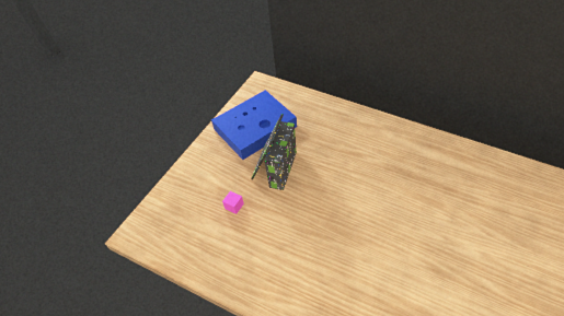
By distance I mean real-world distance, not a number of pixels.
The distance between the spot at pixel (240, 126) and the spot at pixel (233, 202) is 8.2 in.
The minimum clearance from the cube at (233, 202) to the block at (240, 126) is 4.1 in.
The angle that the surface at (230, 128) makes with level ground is 1°.
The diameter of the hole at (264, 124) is 1.1 in.
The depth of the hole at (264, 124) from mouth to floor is 0.4 in.
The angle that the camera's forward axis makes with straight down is 39°.
